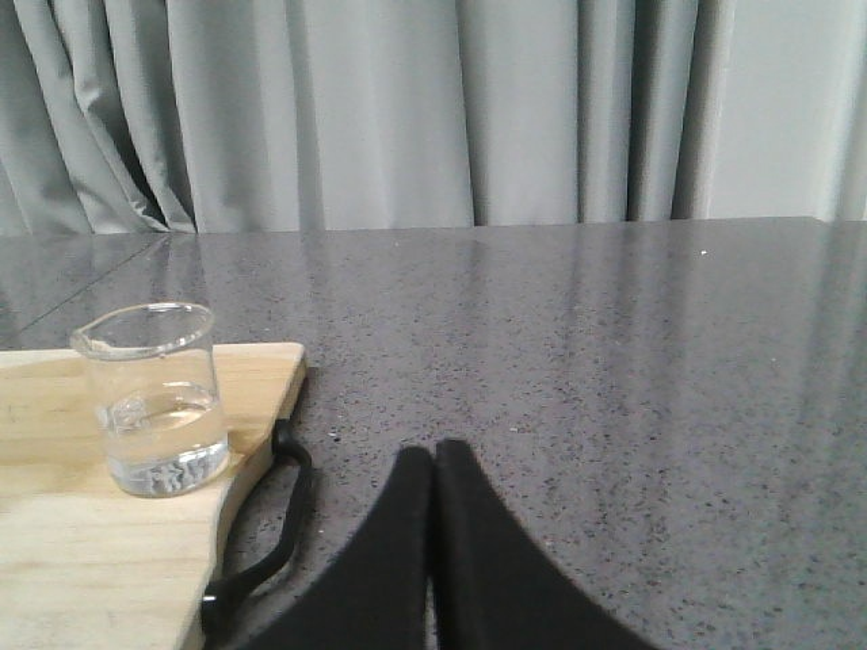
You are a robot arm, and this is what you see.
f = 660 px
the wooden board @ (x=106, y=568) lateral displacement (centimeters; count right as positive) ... -11
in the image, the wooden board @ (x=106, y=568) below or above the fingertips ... below
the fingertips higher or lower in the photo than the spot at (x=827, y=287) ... lower
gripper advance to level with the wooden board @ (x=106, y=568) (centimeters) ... 8
